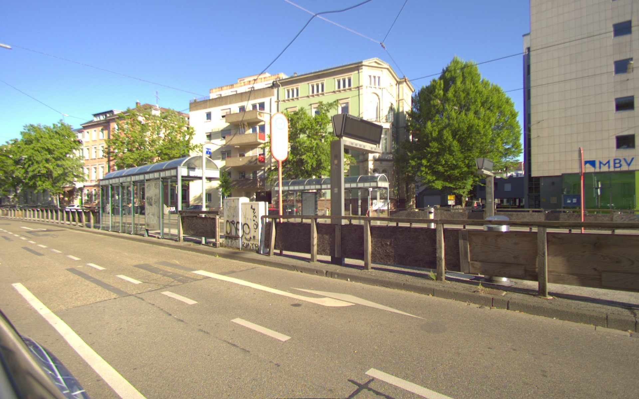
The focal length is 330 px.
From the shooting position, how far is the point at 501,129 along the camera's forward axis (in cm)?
3153

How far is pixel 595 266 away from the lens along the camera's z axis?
4.25 metres

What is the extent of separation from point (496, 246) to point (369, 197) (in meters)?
15.3

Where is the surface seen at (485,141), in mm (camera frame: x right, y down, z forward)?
(15210, -4921, 29542)

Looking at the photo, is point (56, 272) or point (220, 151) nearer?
point (56, 272)

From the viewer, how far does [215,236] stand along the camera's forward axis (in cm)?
966

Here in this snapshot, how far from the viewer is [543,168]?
109ft

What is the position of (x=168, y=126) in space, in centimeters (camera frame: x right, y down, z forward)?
(-1983, -945, 4502)

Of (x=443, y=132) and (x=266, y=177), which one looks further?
(x=266, y=177)

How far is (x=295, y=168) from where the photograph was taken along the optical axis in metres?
32.4

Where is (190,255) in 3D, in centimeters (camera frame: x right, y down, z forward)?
(-350, 156, 932)

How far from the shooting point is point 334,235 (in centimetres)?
709

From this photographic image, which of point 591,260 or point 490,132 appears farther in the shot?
point 490,132

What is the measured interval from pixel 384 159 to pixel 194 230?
26.9 metres

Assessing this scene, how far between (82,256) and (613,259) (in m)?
11.6

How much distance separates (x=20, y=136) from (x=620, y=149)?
78.9 meters

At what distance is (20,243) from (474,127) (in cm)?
2981

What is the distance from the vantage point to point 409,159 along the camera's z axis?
31390mm

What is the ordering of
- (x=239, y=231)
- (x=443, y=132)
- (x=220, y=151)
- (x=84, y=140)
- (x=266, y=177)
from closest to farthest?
(x=239, y=231)
(x=443, y=132)
(x=266, y=177)
(x=220, y=151)
(x=84, y=140)

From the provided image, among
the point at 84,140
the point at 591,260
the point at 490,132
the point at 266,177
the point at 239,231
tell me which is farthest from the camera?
the point at 84,140

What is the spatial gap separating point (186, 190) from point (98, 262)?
55637 mm

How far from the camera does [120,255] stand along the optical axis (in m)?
9.43

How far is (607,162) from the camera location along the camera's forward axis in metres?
26.9
